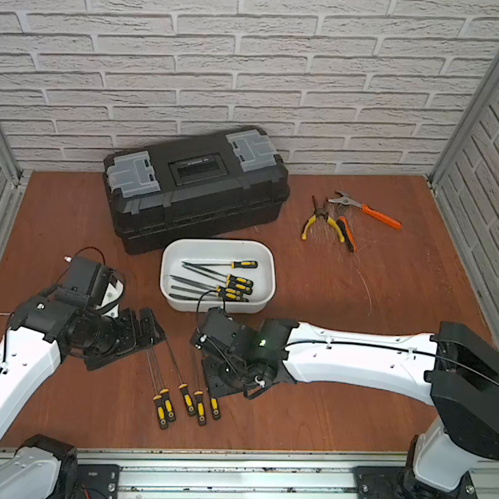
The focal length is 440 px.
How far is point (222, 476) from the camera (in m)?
0.787
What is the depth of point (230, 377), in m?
0.700
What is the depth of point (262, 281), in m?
1.018
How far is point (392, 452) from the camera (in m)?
0.803
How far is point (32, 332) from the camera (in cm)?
53.3
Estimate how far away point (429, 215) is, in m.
1.156
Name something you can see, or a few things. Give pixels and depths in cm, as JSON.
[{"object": "yellow handled pliers", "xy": [322, 212], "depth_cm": 114.7}, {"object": "orange handled pliers", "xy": [341, 200], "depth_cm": 116.8}, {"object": "black plastic toolbox", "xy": [200, 187], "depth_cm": 97.0}, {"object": "aluminium front rail frame", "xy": [187, 496], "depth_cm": 75.0}]
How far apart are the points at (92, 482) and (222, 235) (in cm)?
58.7
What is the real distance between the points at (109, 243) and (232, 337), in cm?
53.1
